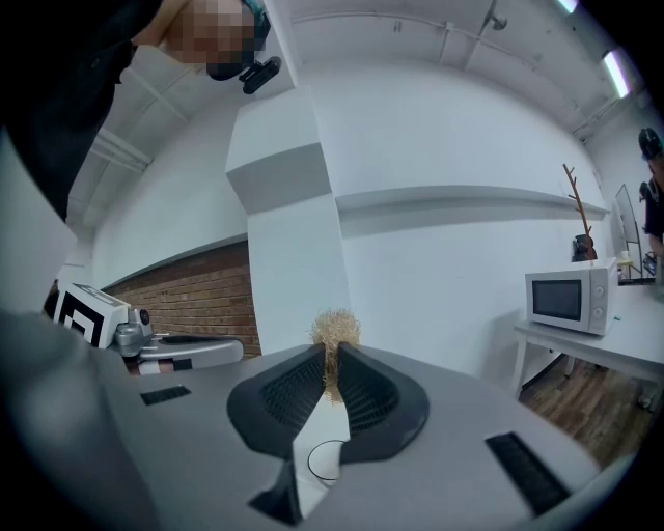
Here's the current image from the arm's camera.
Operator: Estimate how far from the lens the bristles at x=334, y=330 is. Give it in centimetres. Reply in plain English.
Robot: Looking through the camera, the bristles at x=334, y=330 are about 11.5 centimeters away.
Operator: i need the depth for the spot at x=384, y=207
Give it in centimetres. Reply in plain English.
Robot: The camera sees the spot at x=384, y=207 at a depth of 73.7 centimeters.
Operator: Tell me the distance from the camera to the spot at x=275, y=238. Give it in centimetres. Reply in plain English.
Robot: The spot at x=275, y=238 is at a depth of 60.8 centimeters.
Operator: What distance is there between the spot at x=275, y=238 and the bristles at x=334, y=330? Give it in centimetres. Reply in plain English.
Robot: The actual distance between the spot at x=275, y=238 and the bristles at x=334, y=330 is close to 56.8 centimeters.
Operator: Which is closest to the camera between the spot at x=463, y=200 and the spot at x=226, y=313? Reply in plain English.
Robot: The nearer to the camera, of the spot at x=463, y=200 and the spot at x=226, y=313, is the spot at x=463, y=200.
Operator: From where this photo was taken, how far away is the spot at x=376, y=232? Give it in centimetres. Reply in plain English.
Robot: Along the camera's viewing axis, the spot at x=376, y=232 is 73.2 centimeters out.
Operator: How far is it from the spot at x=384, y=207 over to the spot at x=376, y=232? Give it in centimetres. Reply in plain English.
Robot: A straight line from the spot at x=384, y=207 to the spot at x=376, y=232 would be 13.9 centimeters long.
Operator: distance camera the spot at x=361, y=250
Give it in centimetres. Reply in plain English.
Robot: Seen from the camera, the spot at x=361, y=250 lies at a depth of 73.4 centimeters.
